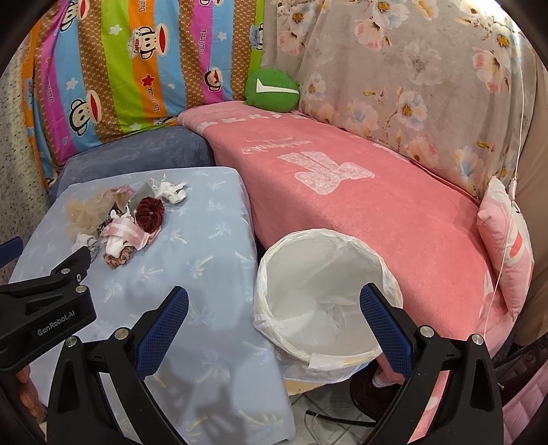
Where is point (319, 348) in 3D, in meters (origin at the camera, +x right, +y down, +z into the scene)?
(0.107, 0.288, 0.455)

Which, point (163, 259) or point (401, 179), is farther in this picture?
point (401, 179)

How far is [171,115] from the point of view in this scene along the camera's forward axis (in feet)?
3.155

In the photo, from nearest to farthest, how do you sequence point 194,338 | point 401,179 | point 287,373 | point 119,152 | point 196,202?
1. point 194,338
2. point 287,373
3. point 196,202
4. point 401,179
5. point 119,152

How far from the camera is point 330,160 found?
0.639 m

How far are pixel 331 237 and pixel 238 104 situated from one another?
111.3 centimetres

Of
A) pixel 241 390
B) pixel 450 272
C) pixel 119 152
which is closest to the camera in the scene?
pixel 241 390

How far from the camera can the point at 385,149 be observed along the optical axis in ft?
2.799

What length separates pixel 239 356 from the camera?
0.240m

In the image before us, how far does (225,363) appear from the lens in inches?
9.05

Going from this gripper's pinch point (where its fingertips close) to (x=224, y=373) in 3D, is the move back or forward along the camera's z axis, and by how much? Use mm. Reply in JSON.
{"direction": "forward", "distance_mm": 90}

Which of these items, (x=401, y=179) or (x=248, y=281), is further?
(x=401, y=179)

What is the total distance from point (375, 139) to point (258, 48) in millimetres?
921

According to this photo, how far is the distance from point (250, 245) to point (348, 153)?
548 mm

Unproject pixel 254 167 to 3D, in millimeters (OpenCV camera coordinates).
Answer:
(-58, -176, 573)

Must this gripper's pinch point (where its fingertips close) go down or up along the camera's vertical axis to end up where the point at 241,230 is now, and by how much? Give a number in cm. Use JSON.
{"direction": "up", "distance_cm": 3.7}

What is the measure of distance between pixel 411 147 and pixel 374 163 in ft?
1.005

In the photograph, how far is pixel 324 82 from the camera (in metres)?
0.931

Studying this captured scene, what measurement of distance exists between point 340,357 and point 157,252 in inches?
13.70

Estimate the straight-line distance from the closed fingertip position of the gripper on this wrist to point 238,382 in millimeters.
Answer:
181

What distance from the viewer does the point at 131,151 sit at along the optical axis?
0.712 metres

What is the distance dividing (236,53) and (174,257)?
1.231m

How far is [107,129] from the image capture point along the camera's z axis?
0.723 meters

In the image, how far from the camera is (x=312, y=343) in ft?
1.533

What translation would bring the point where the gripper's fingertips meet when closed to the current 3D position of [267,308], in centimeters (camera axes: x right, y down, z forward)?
(-1.2, 7.3, 15.3)

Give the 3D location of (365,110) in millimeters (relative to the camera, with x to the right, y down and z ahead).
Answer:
(443, -587, 853)
